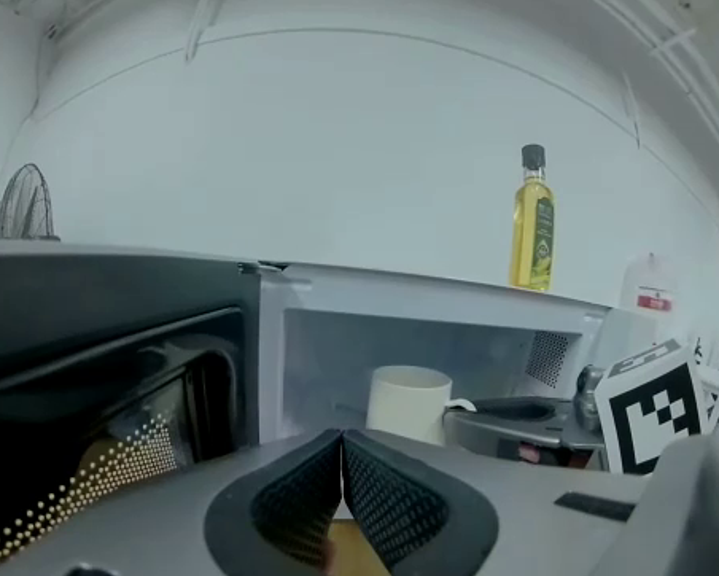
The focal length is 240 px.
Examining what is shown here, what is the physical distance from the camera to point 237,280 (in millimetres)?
106

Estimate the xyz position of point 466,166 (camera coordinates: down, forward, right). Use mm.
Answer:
(-338, 614, 298)

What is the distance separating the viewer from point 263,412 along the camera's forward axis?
0.148 m

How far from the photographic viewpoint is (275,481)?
0.057 m

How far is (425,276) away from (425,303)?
19mm

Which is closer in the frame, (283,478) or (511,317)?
(283,478)

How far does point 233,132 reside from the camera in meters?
0.536

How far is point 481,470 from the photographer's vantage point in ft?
0.200

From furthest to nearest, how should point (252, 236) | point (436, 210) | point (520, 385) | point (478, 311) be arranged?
1. point (436, 210)
2. point (252, 236)
3. point (520, 385)
4. point (478, 311)

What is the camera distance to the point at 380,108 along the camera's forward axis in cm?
58.9

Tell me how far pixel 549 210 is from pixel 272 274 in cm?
34.3

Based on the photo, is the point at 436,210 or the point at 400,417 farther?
the point at 436,210

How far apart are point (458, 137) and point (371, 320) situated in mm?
582

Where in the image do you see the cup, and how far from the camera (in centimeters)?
[409,401], 18.5 centimeters

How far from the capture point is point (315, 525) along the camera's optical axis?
68 millimetres

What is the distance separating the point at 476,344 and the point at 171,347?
0.384 metres

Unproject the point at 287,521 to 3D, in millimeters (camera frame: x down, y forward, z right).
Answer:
(76, 55, -22)

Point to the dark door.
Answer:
(32, 385)

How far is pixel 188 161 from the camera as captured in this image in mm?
518
